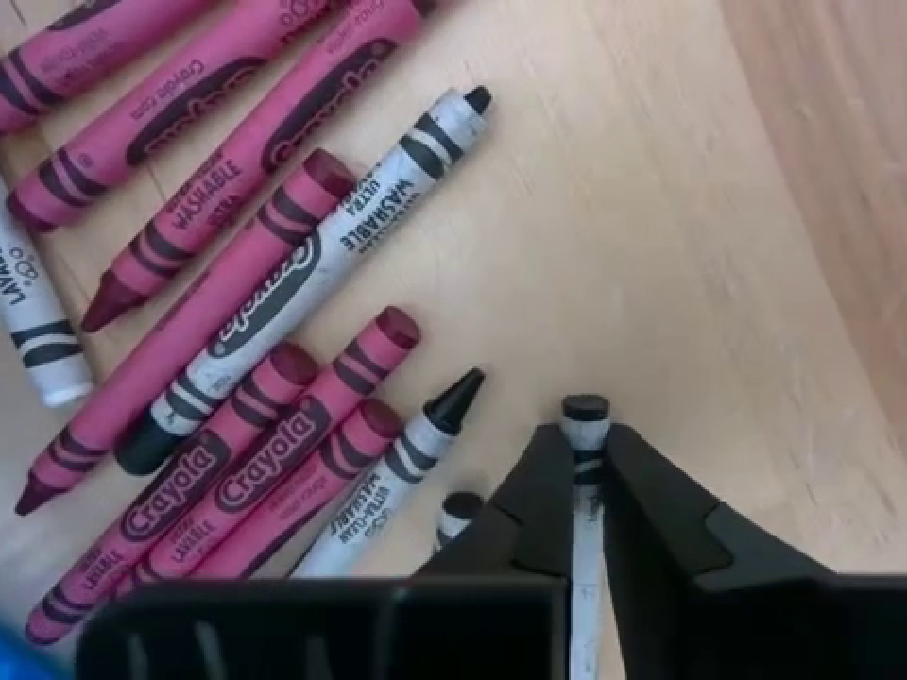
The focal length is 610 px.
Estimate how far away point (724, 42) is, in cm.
9.5
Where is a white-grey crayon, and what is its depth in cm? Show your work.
Location: (416, 163)
Edge pixels: (164, 430), (485, 91)
Size in pixels = √((485 - 164)² + (430 - 91)²) = 467 px
Actual size ≈ 8.0 cm
Depth = focal length · actual size / size in pixels = 610 · 8.0 / 467 = 10.4 cm
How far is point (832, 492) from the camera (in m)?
0.11
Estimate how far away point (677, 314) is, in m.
0.10
